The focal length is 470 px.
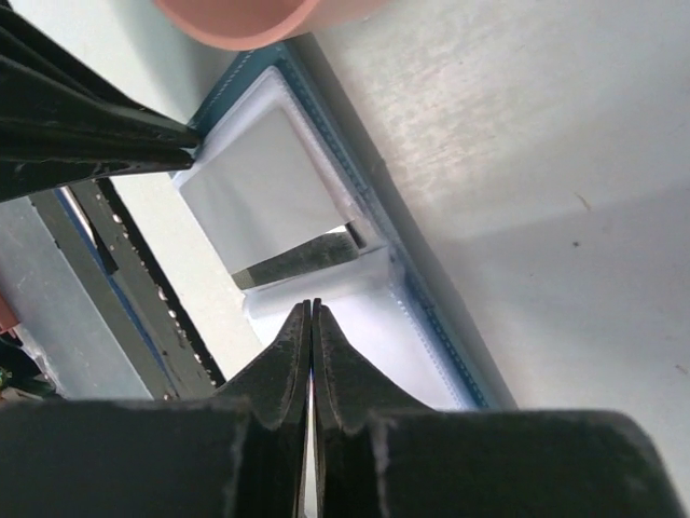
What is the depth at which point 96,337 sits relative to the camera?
0.405 m

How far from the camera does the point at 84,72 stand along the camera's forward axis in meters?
0.161

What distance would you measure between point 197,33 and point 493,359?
12.7cm

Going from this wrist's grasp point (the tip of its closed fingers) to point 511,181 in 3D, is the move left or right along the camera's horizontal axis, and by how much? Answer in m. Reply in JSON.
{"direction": "right", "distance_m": 0.054}

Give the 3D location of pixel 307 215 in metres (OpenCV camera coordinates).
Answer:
(-0.013, -0.015, 0.159)

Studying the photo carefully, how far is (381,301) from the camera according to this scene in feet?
0.504

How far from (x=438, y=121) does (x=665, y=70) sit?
1.95 inches

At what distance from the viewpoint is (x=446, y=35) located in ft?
0.375

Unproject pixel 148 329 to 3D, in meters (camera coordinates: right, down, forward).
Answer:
(-0.140, 0.050, 0.321)

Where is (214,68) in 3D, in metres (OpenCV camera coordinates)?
(-0.048, -0.069, 0.165)

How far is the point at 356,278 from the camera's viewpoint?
156 mm

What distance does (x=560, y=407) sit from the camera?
0.147m

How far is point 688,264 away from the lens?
10.8 centimetres

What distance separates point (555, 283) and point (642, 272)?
0.066ft

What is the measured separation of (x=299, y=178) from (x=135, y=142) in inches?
2.34

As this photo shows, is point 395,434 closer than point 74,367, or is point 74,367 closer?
point 395,434

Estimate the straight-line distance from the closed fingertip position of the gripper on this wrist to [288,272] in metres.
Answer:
0.036

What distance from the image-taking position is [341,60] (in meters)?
0.134

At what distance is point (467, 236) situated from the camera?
0.452 feet

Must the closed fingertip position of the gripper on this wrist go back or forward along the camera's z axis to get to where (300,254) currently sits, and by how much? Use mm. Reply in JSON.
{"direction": "forward", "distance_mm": 22}

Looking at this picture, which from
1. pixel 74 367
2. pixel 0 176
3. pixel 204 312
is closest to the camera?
pixel 0 176

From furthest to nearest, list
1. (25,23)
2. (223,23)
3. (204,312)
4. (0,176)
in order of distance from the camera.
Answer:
(204,312) > (25,23) > (0,176) > (223,23)

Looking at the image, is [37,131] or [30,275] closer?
[37,131]

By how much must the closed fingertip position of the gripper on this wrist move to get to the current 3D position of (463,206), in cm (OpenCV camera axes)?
(4.5, -3.2, -1.5)

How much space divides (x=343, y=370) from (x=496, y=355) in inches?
3.14

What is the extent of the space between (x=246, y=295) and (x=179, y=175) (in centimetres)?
6.1

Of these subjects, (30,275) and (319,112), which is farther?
(30,275)
